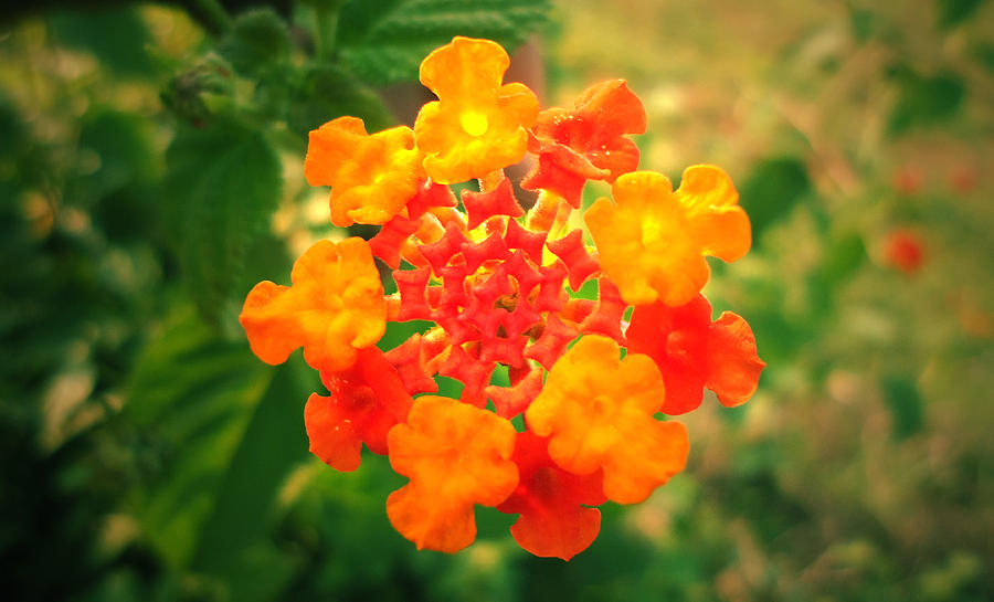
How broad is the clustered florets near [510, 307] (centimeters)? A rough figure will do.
around 3 centimeters

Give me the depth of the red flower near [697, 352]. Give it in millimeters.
around 62 millimeters

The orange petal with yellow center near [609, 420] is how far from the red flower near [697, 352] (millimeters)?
around 8 millimeters

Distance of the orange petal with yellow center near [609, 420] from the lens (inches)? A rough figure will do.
around 2 inches

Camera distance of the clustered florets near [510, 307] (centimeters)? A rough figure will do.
around 7 centimeters

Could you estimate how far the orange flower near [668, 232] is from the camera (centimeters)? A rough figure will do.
around 6 centimeters

